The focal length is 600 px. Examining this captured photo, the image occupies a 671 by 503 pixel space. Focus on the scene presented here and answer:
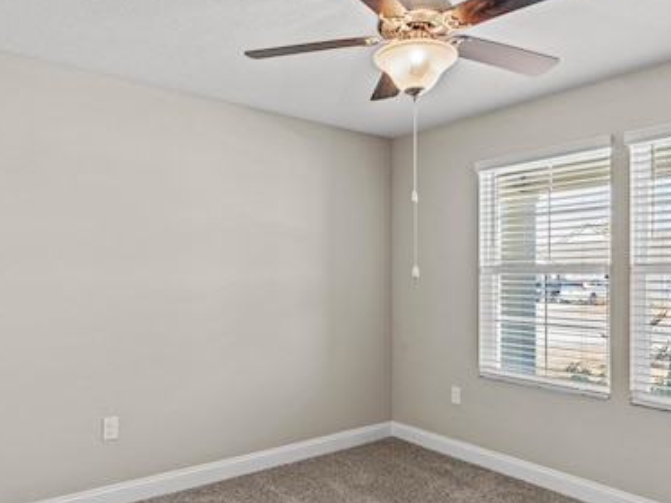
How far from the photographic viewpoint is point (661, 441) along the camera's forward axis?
3.03m

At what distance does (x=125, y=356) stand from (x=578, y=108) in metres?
2.91

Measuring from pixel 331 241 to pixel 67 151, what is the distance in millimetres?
1851

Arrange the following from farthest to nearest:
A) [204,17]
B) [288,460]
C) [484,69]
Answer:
[288,460] > [484,69] > [204,17]

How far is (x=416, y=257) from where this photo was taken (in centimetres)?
444

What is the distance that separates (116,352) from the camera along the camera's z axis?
3247 mm

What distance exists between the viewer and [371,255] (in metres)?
4.53

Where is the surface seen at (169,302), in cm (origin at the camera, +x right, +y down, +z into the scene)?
(-96, 30, 346)

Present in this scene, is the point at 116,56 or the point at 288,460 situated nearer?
the point at 116,56

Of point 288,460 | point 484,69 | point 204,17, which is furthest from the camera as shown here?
point 288,460

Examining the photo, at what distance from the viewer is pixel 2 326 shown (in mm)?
2893

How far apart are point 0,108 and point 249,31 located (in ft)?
4.24

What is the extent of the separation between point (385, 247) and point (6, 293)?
2649 mm

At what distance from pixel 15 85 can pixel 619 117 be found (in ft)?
10.2

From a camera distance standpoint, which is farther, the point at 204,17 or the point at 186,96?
the point at 186,96

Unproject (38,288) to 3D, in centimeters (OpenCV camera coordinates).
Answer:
(-149, 19, 300)

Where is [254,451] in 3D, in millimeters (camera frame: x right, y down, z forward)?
(-522, 1297, 3816)

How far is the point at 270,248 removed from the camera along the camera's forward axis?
394 centimetres

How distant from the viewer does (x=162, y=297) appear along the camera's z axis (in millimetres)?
3428

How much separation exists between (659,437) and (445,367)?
1.47 m

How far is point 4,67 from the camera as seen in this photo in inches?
115

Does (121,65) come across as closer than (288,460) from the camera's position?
Yes

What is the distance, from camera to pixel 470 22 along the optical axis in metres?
1.99
